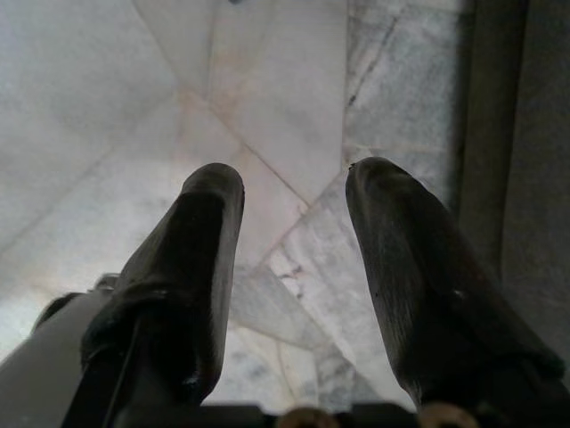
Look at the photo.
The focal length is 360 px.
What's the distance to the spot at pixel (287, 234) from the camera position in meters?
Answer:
~0.685 meters.
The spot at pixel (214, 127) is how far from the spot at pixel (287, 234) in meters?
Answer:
~0.240 meters.
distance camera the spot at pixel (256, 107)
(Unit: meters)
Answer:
~0.656 meters.
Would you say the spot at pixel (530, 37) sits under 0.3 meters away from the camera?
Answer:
No.
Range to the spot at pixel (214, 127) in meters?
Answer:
~0.648 meters.
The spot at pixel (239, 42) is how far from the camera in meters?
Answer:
~0.654 meters.
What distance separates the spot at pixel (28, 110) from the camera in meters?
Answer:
~0.588 meters.
